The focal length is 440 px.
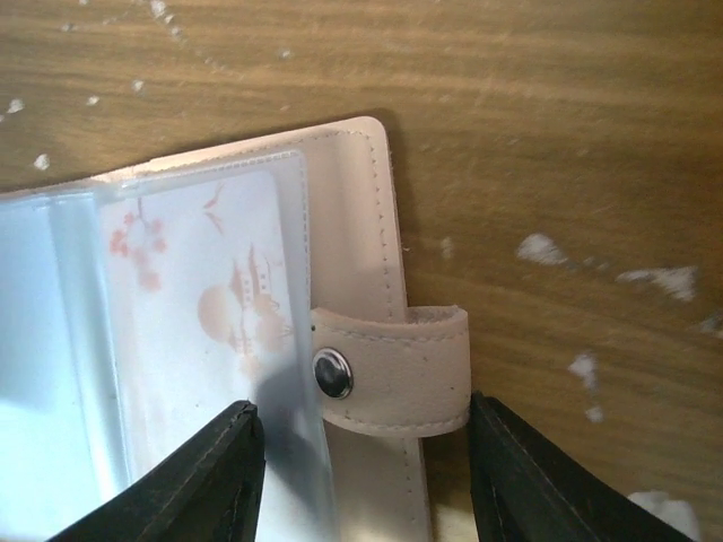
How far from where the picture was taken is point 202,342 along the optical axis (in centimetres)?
11.0

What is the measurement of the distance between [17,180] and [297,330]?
3.88 inches

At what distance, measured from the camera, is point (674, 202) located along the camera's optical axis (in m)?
0.082

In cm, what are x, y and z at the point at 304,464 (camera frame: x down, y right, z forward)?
(4.5, -1.4, 10.4)

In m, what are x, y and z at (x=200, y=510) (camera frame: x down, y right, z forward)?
(0.036, -0.024, 0.065)

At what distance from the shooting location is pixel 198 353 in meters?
0.111

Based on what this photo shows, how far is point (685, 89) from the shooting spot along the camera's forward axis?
8.0 centimetres

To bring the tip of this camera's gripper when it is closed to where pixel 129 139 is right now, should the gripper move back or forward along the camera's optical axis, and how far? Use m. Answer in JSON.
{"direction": "forward", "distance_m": 0.020}

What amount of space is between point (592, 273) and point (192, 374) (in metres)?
0.096

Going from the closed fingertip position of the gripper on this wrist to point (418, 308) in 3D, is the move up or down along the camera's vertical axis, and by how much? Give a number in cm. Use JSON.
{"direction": "up", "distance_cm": 2.5}

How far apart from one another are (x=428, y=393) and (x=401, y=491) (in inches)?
1.26

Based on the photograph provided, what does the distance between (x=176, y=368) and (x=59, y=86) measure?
0.084 m

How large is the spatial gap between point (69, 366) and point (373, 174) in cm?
10.4

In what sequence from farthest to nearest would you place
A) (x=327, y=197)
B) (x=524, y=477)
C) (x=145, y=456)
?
(x=145, y=456)
(x=327, y=197)
(x=524, y=477)

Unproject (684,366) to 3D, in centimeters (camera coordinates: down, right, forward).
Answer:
(1.8, 6.2, 8.5)

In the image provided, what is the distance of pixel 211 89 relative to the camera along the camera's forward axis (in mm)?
107

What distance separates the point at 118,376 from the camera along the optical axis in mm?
122

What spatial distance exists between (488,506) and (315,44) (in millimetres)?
104

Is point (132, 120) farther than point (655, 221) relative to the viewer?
Yes

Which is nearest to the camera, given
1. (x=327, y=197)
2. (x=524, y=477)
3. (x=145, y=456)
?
(x=524, y=477)

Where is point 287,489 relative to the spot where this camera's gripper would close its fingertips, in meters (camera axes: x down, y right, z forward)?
(0.019, -0.019, 0.010)

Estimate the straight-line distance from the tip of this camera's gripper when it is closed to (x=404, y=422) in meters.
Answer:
0.014

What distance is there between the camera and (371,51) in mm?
96

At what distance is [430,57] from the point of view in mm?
92

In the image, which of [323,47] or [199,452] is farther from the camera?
[323,47]

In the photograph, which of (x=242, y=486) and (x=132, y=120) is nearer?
(x=242, y=486)

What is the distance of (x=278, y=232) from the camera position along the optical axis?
0.330 ft
